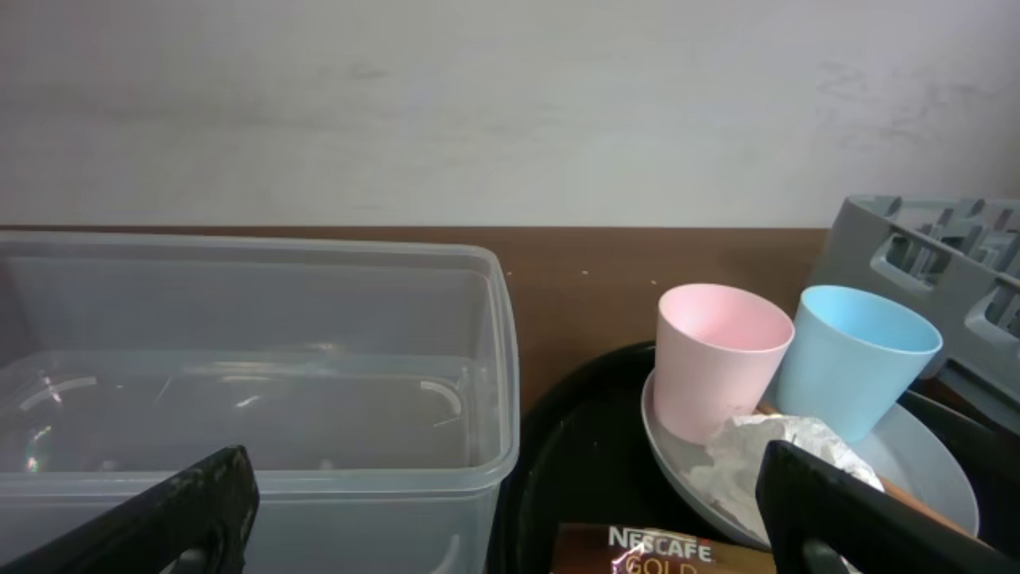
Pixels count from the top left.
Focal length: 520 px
Query: If you covered the half of the photo that does show the pink cup, which half would stay visible, left or right?
Result: left
Query: Should a person facing the camera turn right to look at the pink cup?
Result: no
Query: In a y-up frame laid over the photo, is the y component of the offset vector from the pink cup toward the brown wrapper negative or positive?
Result: negative
Query: If a printer prints this photo starting from its top edge, which of the brown wrapper or the pink cup gets printed first?
Result: the pink cup
